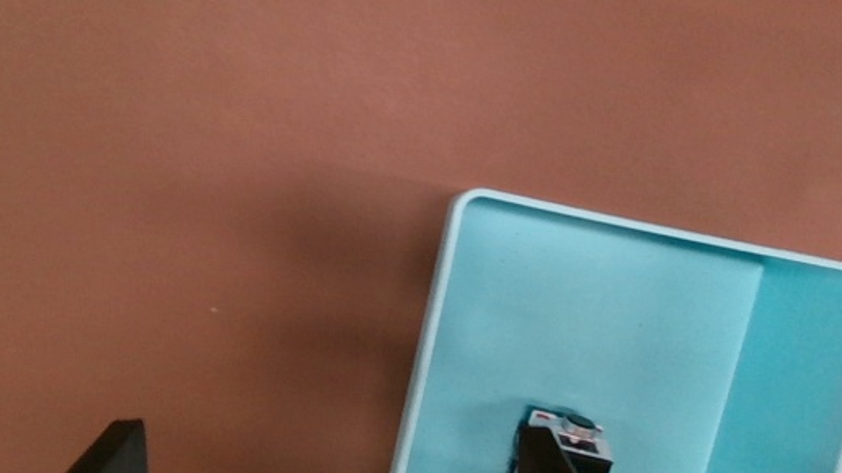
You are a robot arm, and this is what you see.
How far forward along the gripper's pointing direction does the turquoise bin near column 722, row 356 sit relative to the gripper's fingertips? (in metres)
0.265
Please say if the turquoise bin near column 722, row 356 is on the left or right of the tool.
right
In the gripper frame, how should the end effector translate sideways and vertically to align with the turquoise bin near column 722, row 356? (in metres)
right by 0.253 / down by 0.073
